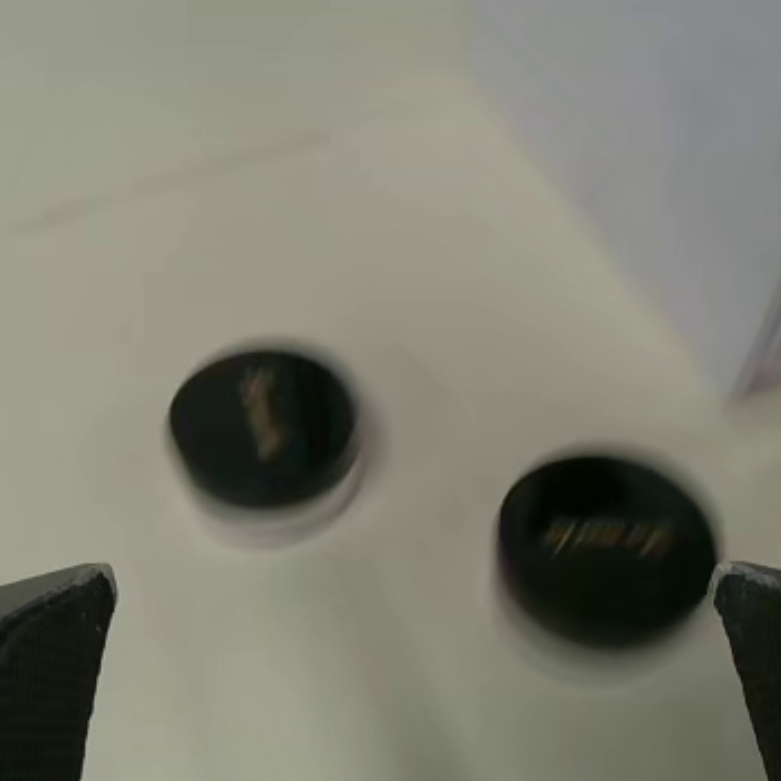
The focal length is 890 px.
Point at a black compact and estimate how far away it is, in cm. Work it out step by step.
Pixel: (607, 544)
Edge pixels: (499, 552), (717, 552)
Span in the image = 717 - 499 = 218 px
Actual span ≈ 5.0 cm
Distance = focal length * actual span / span in the image = 890 * 5.0 / 218 = 20.4 cm
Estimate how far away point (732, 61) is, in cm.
20.8
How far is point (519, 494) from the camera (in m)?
0.218
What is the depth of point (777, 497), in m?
0.243
